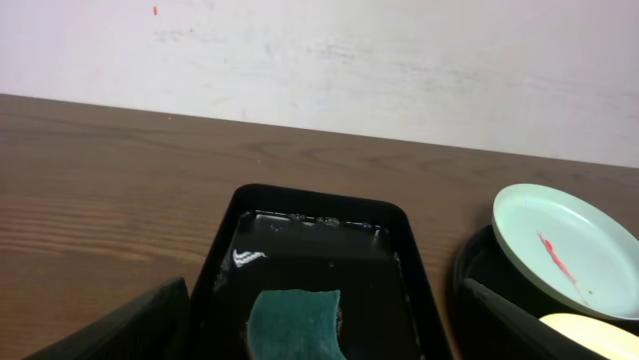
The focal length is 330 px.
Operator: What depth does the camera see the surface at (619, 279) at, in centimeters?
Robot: ~35.5 centimeters.
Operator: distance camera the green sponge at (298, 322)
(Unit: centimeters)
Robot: ~25.4 centimeters.
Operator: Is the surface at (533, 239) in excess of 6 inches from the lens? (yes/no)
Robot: Yes.
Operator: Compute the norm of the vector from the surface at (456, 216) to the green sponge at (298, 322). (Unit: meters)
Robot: ~0.277 meters.
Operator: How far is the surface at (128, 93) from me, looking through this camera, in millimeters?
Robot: ~528 millimeters.
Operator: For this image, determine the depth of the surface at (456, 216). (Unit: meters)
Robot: ~0.435 meters.
